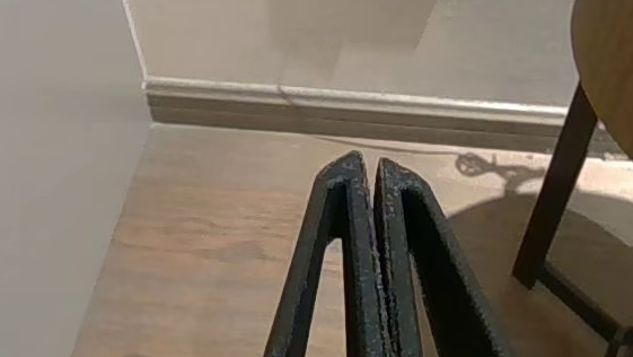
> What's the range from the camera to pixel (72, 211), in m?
That's 0.881 m.
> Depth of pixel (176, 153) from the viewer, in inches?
I'd estimate 45.1 in.
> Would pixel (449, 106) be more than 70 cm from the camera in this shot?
Yes
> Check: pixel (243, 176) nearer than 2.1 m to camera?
Yes
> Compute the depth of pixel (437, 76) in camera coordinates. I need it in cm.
It's roughly 103.9 cm from the lens.
